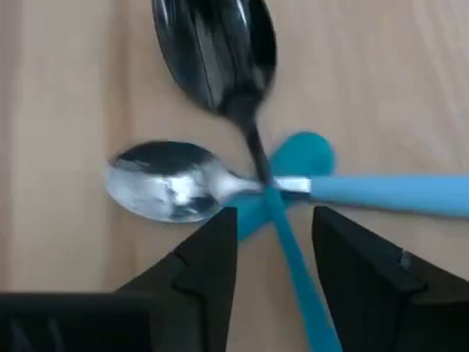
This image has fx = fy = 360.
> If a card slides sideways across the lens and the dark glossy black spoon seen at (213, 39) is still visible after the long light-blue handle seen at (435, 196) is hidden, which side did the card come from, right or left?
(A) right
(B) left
A
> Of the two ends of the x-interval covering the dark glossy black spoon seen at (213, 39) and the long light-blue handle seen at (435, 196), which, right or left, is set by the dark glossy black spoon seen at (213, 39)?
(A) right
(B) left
B
